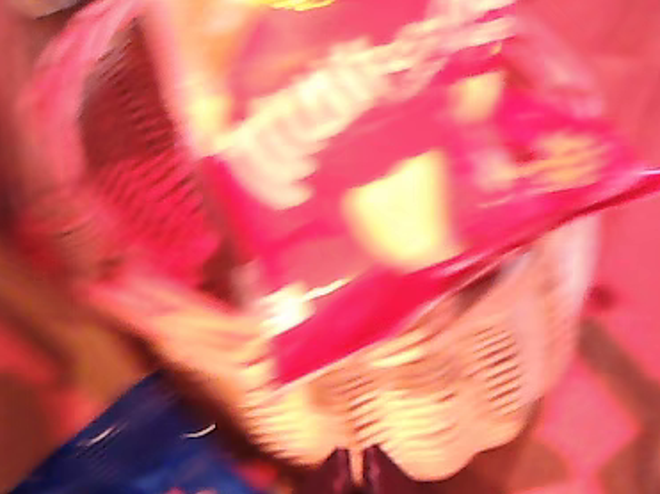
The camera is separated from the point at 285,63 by 221 millimetres.
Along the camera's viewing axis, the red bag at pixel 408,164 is 199 millimetres out.
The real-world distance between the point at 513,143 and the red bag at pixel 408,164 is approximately 26 millimetres.
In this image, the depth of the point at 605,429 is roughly 317 millimetres.
